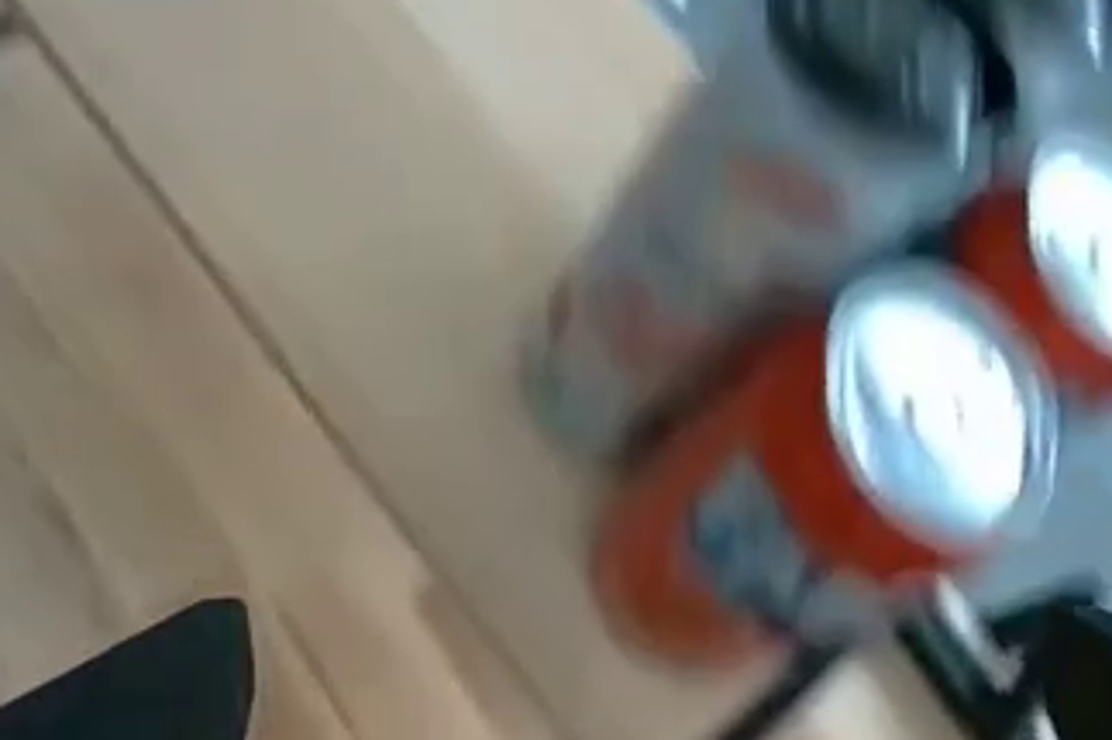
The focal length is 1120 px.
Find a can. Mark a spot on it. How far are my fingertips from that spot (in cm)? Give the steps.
Where the fingertips would meet: pixel (681, 644), depth ≈ 10.9 cm
Can: pixel (852, 469), depth ≈ 21.1 cm
Forward = object depth - fingertip depth = 21.1 - 10.9 = 10.2 cm
Right of the fingertips ≈ 4.2 cm
Down from the fingertips ≈ -1.5 cm
Distance = sqrt(forward^2 + right^2 + down^2) = sqrt(10.2^2 + 4.2^2 + (-1.5)^2) = 11.1 cm
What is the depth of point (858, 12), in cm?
20.9
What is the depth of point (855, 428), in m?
0.212
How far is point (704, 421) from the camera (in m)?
0.256
